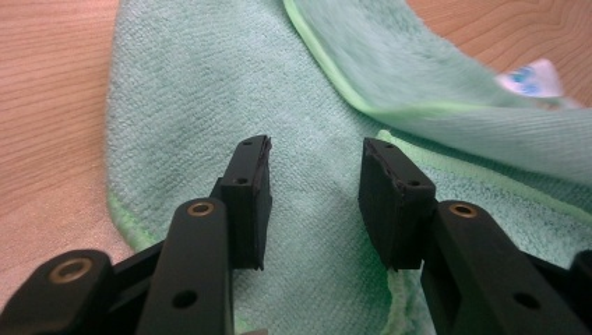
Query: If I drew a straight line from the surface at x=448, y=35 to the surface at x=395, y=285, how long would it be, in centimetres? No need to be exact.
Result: ~17 centimetres
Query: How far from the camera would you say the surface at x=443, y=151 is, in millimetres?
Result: ~136 millimetres
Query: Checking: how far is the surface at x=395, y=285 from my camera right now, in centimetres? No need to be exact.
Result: ~9 centimetres
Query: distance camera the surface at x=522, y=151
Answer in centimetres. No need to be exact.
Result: ~13 centimetres
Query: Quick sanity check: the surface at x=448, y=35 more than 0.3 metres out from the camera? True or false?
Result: false
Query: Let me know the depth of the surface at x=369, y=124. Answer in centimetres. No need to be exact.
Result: ~13 centimetres
